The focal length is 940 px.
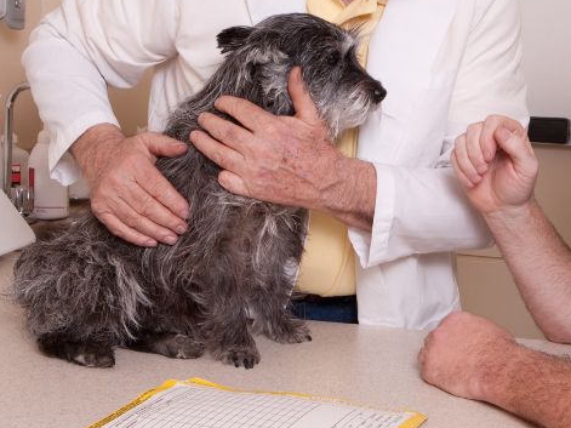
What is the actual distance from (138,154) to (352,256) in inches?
19.3

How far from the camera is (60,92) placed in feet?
6.16

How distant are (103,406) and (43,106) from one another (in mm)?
795

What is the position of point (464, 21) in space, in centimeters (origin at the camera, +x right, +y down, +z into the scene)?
(35, -37, 184)

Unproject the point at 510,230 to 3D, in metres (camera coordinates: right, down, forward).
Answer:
(0.40, 0.03, 1.69)

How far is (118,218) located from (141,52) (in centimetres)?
49

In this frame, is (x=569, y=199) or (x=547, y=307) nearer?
(x=547, y=307)

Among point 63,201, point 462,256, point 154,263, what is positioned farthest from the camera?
point 462,256

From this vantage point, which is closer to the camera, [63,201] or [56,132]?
[56,132]

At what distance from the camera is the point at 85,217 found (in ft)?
5.67

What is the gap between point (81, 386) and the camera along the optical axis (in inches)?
54.4

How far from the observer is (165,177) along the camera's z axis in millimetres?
1644

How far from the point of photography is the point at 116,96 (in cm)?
304

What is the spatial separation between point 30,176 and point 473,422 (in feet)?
5.20

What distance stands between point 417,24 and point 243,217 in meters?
0.52

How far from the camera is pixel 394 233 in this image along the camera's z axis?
172 cm

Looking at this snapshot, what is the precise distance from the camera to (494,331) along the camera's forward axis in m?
1.46

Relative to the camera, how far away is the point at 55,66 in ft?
6.33

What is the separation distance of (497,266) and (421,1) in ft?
4.45

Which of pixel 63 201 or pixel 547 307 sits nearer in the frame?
pixel 547 307

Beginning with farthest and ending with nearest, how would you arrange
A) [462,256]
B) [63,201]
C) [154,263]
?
[462,256], [63,201], [154,263]

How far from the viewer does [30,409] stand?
1272 millimetres

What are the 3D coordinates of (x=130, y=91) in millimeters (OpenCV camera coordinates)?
(-500, -394, 3054)
